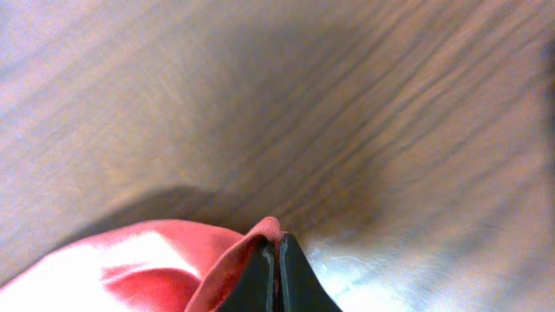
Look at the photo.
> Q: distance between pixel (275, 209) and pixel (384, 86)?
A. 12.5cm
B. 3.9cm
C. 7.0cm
C.
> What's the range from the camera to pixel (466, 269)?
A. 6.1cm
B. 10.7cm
B.
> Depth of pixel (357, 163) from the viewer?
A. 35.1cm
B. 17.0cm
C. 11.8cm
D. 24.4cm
C.
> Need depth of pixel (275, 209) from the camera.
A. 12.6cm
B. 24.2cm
A.
